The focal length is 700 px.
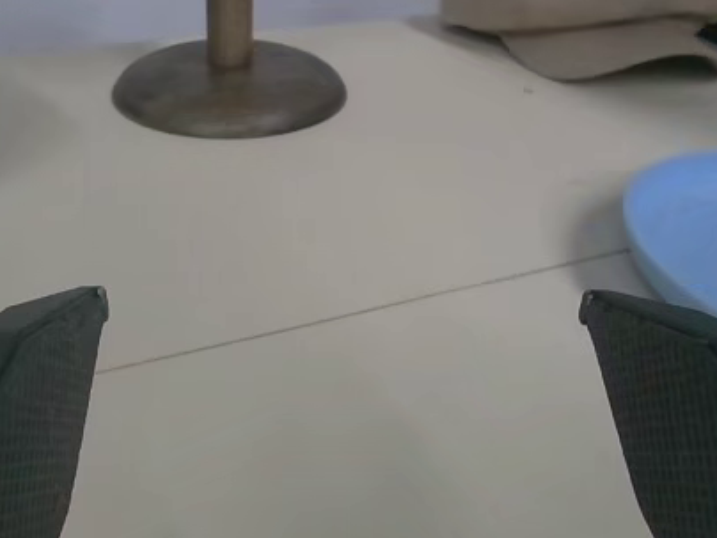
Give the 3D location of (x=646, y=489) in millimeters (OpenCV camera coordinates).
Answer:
(36, 28, 91)

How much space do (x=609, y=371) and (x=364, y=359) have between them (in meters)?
0.169

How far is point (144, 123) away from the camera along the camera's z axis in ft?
1.398

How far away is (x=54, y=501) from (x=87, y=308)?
0.026m

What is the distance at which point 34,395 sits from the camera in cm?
7.3

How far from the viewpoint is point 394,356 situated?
26.9cm

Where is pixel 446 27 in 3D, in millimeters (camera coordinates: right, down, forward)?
(78, -217, 634)

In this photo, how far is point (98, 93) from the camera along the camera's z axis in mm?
468

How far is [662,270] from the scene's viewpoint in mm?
282

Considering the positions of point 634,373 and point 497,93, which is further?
point 497,93

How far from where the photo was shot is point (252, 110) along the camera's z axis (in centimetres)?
42.7

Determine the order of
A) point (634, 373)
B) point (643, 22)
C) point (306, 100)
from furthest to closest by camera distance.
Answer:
point (643, 22), point (306, 100), point (634, 373)

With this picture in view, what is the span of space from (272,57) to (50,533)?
45.2 centimetres

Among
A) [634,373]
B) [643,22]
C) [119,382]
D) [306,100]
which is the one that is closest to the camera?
[634,373]

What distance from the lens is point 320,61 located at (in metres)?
0.506

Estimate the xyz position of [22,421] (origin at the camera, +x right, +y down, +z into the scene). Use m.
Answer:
(-0.035, 0.016, 0.069)

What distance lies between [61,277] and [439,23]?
1.525 ft

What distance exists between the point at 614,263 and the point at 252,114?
0.224 m

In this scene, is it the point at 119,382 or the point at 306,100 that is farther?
the point at 306,100

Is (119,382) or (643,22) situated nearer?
(119,382)

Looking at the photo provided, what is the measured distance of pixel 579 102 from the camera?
0.504 metres

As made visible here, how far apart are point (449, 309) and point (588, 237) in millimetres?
96

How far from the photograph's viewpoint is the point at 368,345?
0.895ft
